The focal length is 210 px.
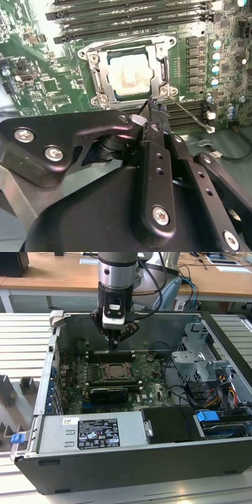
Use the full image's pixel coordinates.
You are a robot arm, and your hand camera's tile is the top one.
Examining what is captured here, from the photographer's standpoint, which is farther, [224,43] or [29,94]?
[29,94]

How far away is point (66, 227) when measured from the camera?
2.13 inches

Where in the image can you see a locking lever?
(192, 116)

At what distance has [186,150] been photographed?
0.382 feet

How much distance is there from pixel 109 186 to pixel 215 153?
0.195m

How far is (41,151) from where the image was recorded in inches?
2.73

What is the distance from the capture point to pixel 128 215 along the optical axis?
6.6cm

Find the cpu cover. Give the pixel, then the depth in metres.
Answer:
[161,66], 0.218 metres

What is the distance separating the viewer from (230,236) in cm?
6.4

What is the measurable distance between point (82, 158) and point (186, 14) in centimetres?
17.6

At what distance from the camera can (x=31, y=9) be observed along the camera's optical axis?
0.200 metres

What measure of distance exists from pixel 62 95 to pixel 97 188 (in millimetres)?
196

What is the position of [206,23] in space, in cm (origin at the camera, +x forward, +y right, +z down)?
(20.0, 8.0, -10.1)

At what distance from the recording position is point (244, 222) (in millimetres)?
87

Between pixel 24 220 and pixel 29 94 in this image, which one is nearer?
pixel 24 220

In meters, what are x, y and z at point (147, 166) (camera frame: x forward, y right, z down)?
(0.081, 0.008, 0.016)

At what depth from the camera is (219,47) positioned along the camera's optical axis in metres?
0.204

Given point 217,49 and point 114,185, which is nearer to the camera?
point 114,185

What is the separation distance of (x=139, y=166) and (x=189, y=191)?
2.3 centimetres
